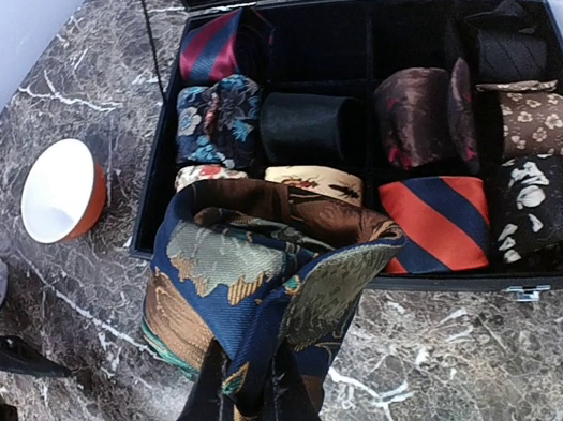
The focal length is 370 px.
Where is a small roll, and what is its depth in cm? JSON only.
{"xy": [331, 182], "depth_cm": 24.4}
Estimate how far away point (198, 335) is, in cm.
8.6
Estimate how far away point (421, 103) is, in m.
0.226
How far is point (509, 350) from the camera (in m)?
0.213
